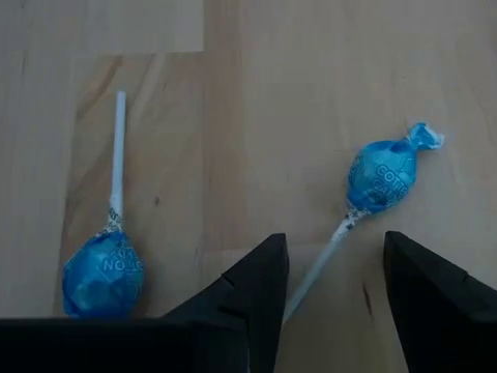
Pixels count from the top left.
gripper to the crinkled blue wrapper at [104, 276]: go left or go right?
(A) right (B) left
(B)
